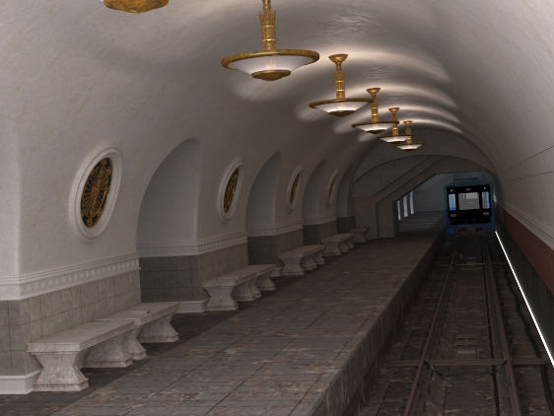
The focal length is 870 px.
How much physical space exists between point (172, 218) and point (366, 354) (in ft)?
16.1

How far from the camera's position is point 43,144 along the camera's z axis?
899cm

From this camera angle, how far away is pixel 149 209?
1502 cm

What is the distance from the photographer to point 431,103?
20.4 metres

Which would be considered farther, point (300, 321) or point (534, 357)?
point (534, 357)

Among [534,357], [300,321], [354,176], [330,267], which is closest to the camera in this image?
[300,321]

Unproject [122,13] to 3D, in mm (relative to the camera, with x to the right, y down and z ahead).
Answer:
(-1467, -1850, 8238)

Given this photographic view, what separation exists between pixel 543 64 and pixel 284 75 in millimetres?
3266

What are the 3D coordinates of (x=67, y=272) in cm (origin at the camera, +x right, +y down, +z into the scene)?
(-243, 75, 1007)

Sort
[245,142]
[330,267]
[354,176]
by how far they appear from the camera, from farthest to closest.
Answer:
[354,176], [330,267], [245,142]

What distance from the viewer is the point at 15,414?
8120 mm

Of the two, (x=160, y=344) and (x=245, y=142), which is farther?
(x=245, y=142)

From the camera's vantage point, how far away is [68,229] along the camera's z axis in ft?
33.2

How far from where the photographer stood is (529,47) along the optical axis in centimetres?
616

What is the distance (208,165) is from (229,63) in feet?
20.1

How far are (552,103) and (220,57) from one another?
17.7 ft

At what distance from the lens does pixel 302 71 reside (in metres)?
14.3

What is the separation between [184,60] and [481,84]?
149 inches

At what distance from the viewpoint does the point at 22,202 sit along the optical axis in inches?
353

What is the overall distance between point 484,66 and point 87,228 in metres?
4.95

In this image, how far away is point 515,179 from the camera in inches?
741

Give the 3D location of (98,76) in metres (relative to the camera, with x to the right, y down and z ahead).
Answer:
(-1.89, -1.39, 9.14)

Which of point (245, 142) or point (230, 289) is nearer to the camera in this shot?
point (230, 289)
